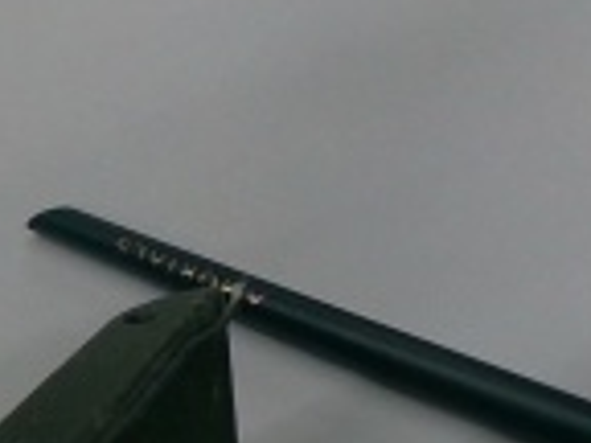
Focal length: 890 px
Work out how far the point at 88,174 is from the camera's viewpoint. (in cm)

Around 14.6 centimetres.

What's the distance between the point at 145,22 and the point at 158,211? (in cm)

About 3.9 centimetres apart.

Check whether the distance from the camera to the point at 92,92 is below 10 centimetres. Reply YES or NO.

NO

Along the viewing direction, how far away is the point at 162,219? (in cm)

It's 13.9 centimetres away.

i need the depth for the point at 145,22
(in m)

Looks like 0.162 metres.

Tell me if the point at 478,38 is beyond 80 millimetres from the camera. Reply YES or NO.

YES

